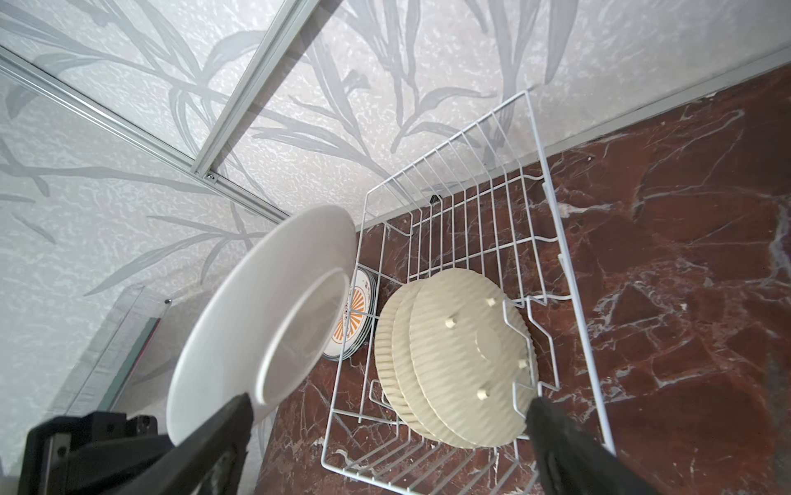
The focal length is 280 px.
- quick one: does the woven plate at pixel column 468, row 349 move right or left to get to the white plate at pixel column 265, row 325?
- left
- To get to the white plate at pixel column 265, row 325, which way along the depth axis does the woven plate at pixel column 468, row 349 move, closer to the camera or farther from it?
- closer
